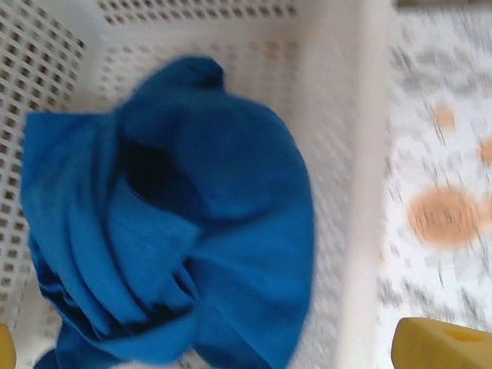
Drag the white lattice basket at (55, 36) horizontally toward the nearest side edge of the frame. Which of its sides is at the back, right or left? right
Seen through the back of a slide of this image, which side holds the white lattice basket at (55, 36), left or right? right
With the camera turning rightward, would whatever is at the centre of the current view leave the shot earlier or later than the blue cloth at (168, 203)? later
